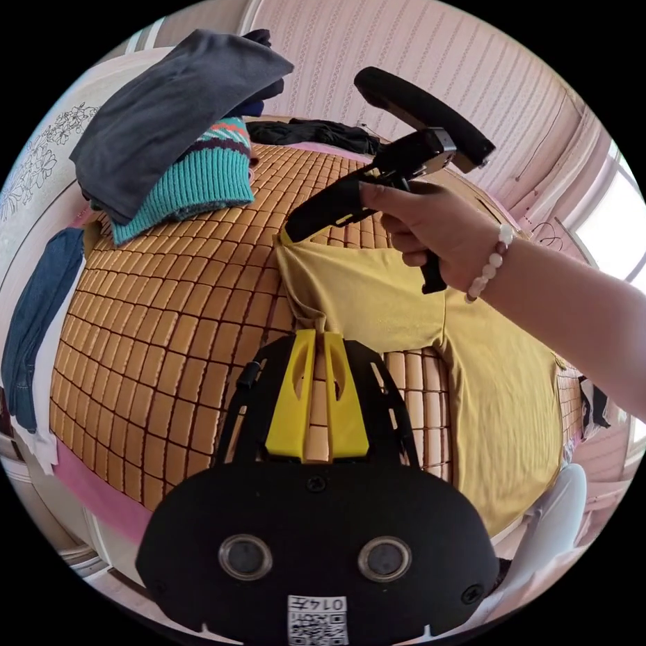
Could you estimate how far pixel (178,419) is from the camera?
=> 0.131 m.
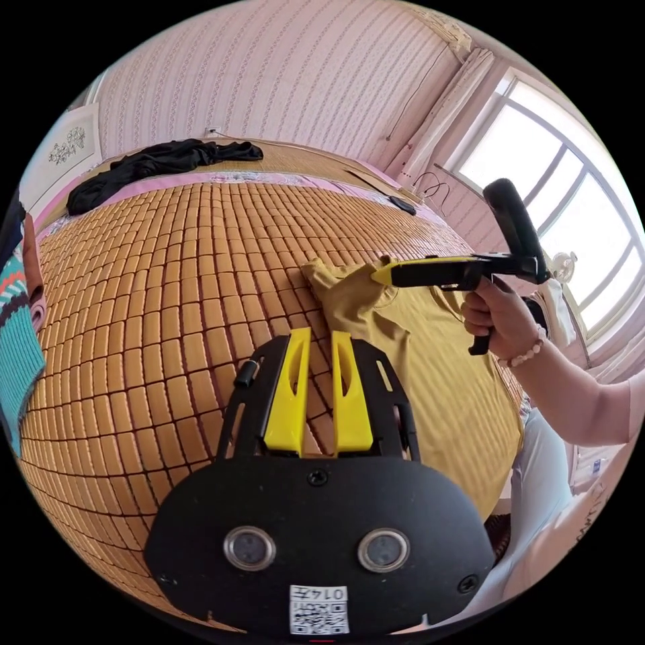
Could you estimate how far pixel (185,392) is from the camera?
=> 0.140 m.
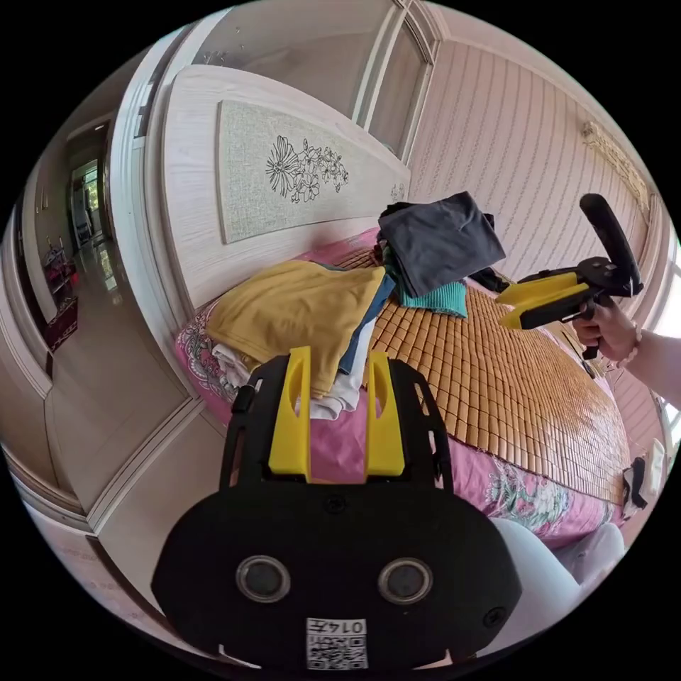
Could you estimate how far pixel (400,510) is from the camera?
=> 0.043 m.
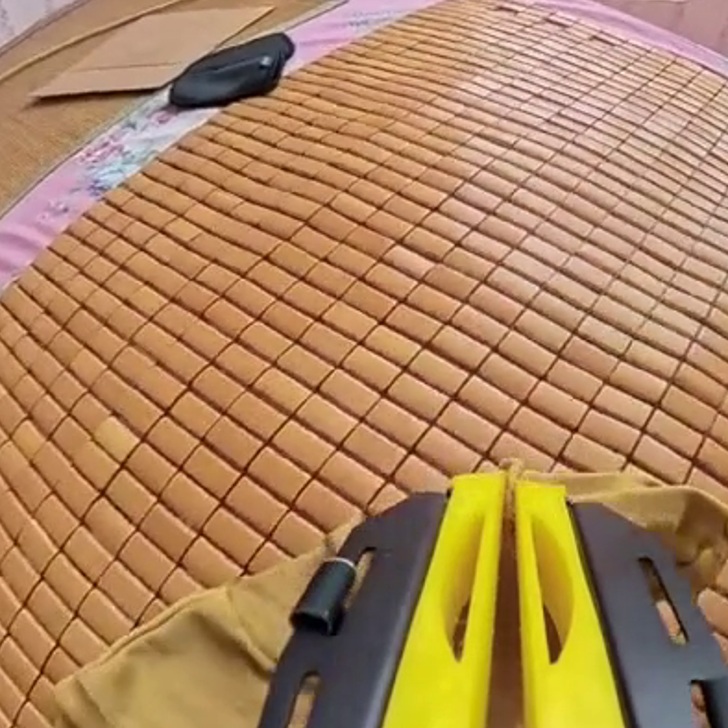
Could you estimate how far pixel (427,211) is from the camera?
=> 0.468 m.
